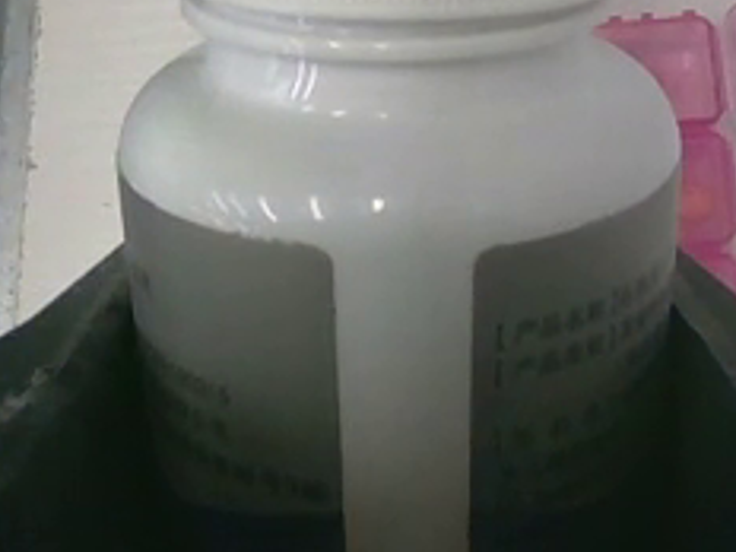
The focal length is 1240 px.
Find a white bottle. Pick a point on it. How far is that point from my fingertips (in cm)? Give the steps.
Where the fingertips would meet: at (408, 257), depth ~ 14.9 cm
White bottle: at (398, 195), depth ~ 9.1 cm
Ahead = object depth - fingertip depth = 9.1 - 14.9 = -5.8 cm
Right of the fingertips ~ 0.0 cm
Down from the fingertips ~ -1.1 cm
Distance = sqrt(ahead**2 + right**2 + down**2) = sqrt((-5.8)**2 + 0.0**2 + (-1.1)**2) = 5.9 cm
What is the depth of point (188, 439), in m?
0.104
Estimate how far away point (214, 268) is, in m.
0.096
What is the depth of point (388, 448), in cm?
9.6
